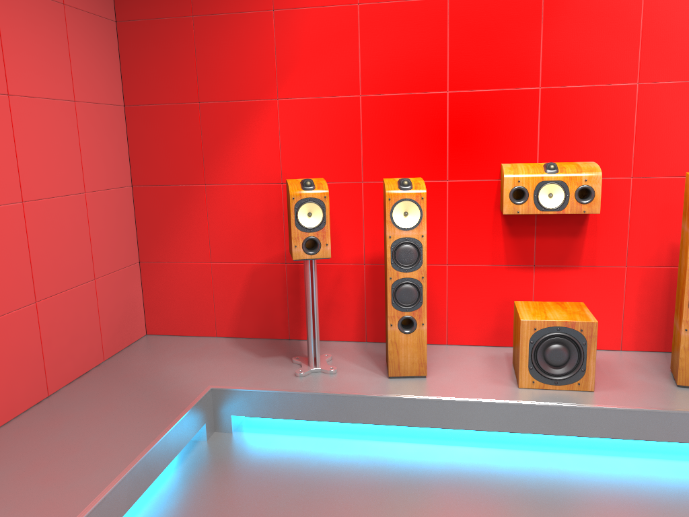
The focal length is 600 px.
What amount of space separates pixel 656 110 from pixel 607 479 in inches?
75.8

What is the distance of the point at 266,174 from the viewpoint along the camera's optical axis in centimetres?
366

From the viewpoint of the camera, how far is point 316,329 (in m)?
3.25

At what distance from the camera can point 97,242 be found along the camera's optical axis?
3.48 m

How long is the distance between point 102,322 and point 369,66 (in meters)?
2.17

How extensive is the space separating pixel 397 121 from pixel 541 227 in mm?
1028

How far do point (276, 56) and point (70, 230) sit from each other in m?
1.52

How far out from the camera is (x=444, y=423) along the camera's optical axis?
2919mm

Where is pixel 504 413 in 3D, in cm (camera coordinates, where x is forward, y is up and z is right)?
(285, -74, 77)

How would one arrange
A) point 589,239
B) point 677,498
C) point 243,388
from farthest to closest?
point 589,239 > point 243,388 > point 677,498

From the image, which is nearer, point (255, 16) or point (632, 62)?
point (632, 62)

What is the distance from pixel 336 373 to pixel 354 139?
136 cm

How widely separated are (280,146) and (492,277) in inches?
58.6

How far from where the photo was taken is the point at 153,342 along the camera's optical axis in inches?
153

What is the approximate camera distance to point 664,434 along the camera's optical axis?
273cm

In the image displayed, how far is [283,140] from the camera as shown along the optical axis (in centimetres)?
360

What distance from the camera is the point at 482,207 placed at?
346 centimetres

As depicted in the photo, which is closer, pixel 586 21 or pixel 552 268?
pixel 586 21

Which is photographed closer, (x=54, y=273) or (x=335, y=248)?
(x=54, y=273)

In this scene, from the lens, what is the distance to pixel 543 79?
326cm

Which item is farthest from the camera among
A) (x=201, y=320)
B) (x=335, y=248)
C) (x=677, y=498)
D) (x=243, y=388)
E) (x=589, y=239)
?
(x=201, y=320)

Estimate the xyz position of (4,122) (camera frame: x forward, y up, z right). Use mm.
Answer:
(2754, 629, -1570)

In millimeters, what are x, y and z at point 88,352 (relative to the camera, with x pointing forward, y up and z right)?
(3396, -534, -1457)
